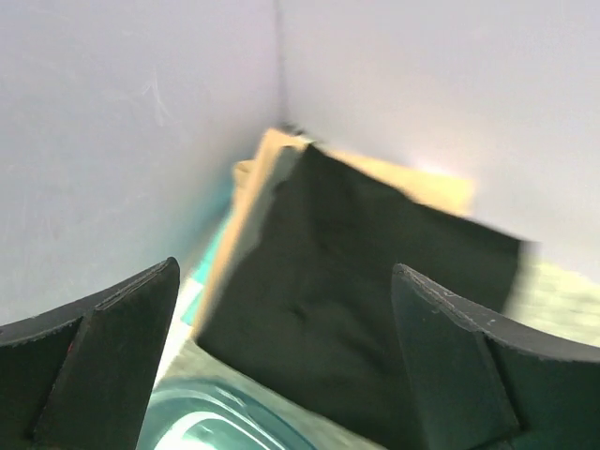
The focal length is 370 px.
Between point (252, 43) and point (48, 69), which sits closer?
point (48, 69)

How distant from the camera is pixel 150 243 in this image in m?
0.352

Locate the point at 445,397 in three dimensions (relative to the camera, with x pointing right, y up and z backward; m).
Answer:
(0.038, -0.044, -0.094)

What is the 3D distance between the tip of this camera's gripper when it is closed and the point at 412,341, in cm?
5.5

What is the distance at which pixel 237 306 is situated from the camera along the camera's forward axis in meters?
0.324

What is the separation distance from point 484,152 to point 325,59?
0.585ft

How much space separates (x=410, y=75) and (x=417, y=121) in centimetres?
5.6

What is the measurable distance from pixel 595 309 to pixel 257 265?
0.366 meters

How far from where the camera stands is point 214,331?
32.3 cm

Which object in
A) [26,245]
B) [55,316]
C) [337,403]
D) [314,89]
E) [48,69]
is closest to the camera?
[55,316]

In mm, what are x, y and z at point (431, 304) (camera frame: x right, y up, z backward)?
(38, -22, -104)

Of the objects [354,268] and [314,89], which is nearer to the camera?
[354,268]

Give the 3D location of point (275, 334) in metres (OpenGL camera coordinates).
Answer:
(-0.020, -0.090, -0.310)

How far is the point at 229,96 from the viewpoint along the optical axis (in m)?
0.344

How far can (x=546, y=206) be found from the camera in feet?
1.170

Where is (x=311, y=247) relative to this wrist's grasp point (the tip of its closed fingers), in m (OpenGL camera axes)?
(0.018, -0.001, -0.184)

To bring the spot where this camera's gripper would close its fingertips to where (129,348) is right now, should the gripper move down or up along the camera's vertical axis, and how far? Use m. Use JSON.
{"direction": "down", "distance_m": 0.018}

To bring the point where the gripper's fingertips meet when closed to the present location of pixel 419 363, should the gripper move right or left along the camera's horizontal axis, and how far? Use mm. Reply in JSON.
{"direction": "right", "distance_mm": 44}

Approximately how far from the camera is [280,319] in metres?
0.314

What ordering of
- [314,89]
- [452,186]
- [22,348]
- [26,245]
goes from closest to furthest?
[22,348], [26,245], [452,186], [314,89]

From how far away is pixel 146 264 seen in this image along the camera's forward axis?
0.364 metres

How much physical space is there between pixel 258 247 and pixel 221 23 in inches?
7.33

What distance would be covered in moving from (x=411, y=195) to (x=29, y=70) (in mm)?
315

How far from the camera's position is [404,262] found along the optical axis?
33.2 cm

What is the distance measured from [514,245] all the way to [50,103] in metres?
0.346

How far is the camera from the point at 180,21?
0.247 metres

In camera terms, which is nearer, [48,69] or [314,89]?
[48,69]
